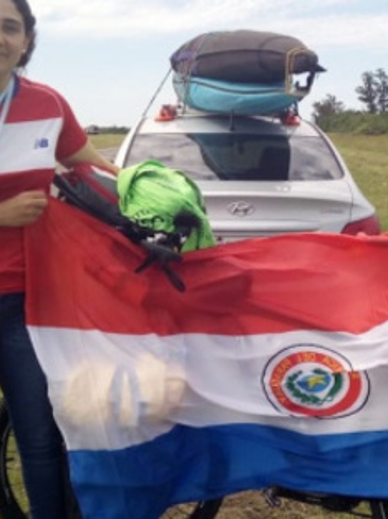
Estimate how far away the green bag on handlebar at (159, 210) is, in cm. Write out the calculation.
Edges: (116, 180), (216, 241)
Real size ≈ 37.0 cm
Size in pixels = sqrt((216 - 116)^2 + (241 - 180)^2) = 117 px
Focal length ≈ 860 px
Distance = focal length * real size / size in pixels = 860 * 37.0 / 117 = 272.0 cm
